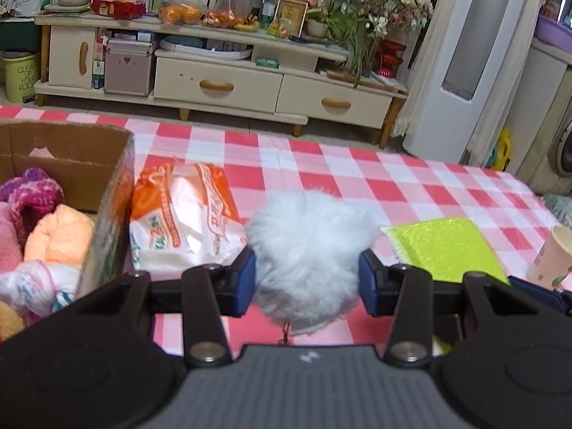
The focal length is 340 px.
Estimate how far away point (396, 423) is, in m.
0.042
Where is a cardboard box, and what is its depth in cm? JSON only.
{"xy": [93, 163], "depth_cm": 25.9}
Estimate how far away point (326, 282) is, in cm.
12.7
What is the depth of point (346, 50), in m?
1.388
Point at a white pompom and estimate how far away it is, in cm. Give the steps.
Location: (306, 239)
Endpoints: (281, 324), (324, 193)
Size in pixels = √((324 - 281)² + (324 - 193)²) = 138 px
True size ≈ 5.9 cm
Depth = focal length × true size / size in pixels = 340 × 5.9 / 138 = 14.5 cm
